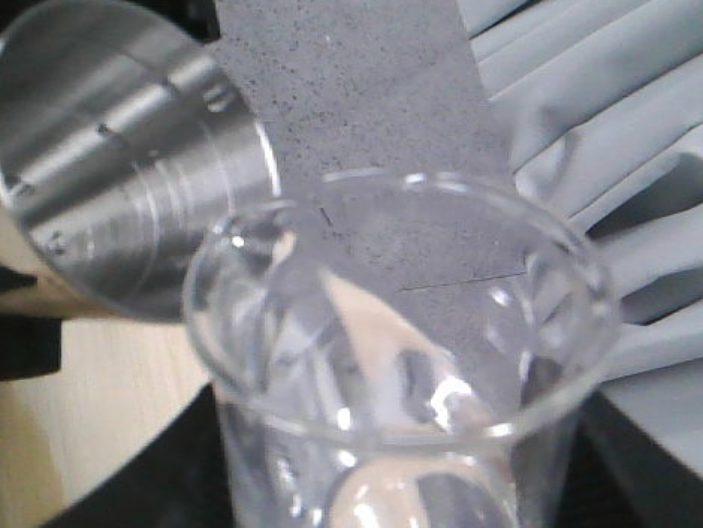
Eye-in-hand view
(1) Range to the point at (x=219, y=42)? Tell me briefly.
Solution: Depth: 349 mm.
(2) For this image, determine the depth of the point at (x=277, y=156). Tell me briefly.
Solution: Estimated at 356 mm.
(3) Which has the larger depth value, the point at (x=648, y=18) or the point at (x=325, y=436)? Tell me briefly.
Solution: the point at (x=648, y=18)
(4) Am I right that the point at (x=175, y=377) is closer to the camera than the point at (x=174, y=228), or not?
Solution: No
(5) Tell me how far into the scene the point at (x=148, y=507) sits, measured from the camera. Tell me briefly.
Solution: About 78 mm.
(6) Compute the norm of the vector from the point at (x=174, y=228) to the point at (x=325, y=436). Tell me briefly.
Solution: Estimated: 52 mm.
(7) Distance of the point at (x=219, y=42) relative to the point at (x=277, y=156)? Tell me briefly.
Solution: Somewhere around 60 mm.
